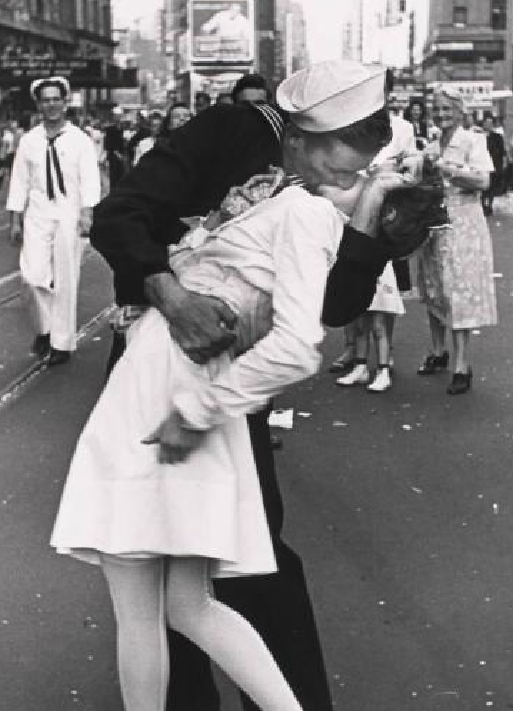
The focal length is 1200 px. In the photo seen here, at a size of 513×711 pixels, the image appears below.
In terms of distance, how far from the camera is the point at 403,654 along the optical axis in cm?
385

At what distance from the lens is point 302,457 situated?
617 cm

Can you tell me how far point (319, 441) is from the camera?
646 centimetres

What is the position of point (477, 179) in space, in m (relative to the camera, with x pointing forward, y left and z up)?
(7.44, -1.38, 1.10)

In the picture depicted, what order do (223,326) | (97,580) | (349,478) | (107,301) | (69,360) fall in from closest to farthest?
1. (223,326)
2. (97,580)
3. (349,478)
4. (69,360)
5. (107,301)

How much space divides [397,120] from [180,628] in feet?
17.9

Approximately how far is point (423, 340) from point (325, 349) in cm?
87

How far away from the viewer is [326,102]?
248 centimetres

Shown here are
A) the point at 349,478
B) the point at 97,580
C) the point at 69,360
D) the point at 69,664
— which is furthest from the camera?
the point at 69,360

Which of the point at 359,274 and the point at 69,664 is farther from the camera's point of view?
the point at 69,664

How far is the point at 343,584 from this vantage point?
4.45 metres

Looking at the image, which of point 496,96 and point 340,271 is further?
point 496,96

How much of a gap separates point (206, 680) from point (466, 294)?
474cm

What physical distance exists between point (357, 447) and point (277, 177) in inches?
152

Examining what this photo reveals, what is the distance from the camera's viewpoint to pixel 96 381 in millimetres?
8109

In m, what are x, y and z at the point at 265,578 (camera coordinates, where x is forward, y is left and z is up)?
(2.92, -0.02, -0.54)

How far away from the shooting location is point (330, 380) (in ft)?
26.6

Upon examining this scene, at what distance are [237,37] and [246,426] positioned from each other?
74.0 metres

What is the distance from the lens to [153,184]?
2871 mm

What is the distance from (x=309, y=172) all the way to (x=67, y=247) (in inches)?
257

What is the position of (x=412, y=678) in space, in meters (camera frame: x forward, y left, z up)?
(3.67, -0.48, -0.99)

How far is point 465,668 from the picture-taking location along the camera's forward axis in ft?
12.3
